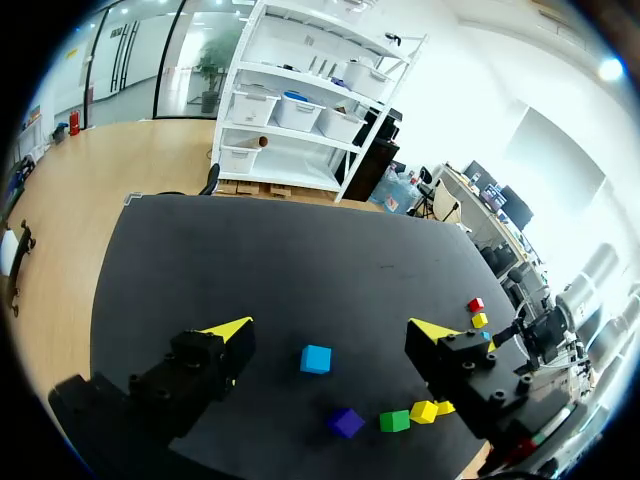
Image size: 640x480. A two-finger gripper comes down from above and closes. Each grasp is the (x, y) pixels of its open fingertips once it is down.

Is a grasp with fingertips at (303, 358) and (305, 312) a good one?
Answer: No

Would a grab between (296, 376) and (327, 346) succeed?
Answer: Yes

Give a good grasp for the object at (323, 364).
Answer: [[291, 358], [331, 364]]

